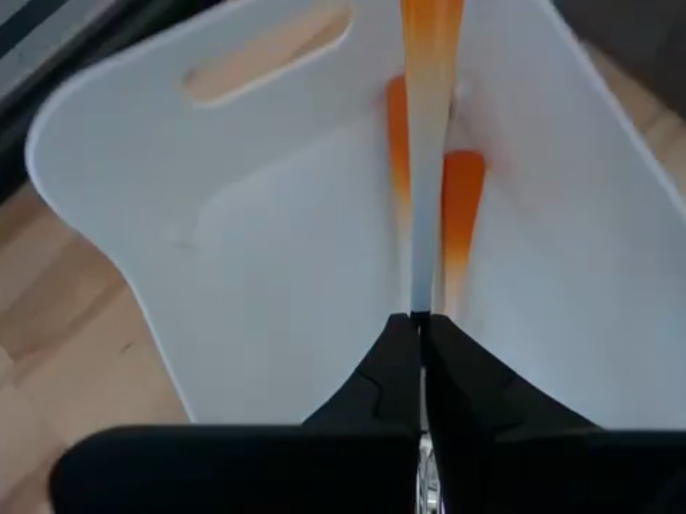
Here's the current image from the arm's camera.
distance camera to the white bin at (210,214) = 7.7 inches
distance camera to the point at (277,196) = 7.6 inches
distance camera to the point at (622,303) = 6.6 inches
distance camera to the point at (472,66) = 7.5 inches
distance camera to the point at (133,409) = 7.3 inches
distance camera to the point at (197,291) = 7.5 inches
